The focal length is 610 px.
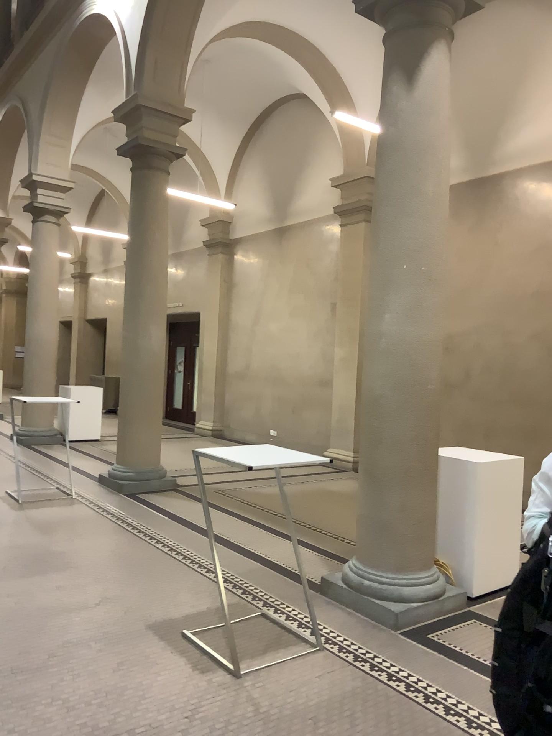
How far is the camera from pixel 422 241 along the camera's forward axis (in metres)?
4.02

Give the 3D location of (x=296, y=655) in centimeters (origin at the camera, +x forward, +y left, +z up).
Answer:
(342, -12, -165)

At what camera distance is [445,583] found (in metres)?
4.24

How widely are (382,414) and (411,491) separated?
1.78 ft

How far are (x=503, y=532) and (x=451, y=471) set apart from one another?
64 centimetres

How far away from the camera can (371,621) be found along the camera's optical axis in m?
3.88

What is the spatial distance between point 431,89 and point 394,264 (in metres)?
1.19

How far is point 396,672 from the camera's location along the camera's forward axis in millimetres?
3273

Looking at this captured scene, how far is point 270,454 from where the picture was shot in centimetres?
351

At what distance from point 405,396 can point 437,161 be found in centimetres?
157

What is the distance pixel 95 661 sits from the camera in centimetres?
321

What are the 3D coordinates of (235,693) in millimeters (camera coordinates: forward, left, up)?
(3012, 192, -1634)

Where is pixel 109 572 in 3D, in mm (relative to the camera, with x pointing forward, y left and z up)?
(4480, 1209, -1549)

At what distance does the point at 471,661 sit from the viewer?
11.3ft

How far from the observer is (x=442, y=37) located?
414 cm

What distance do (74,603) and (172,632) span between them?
75 centimetres

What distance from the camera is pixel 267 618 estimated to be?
153 inches
